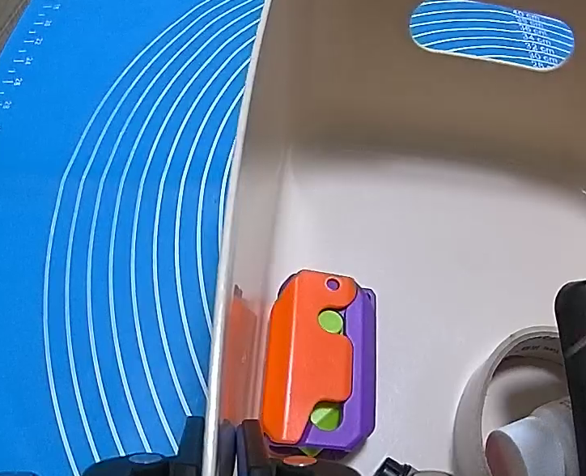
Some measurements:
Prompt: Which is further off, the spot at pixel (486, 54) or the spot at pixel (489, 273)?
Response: The spot at pixel (486, 54)

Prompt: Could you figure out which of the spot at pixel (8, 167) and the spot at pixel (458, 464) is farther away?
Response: The spot at pixel (8, 167)

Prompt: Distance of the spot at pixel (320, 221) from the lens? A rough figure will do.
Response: Around 276 mm

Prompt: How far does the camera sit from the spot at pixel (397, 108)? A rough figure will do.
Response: Around 284 mm

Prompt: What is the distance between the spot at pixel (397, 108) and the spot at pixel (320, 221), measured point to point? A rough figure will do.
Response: Around 67 mm

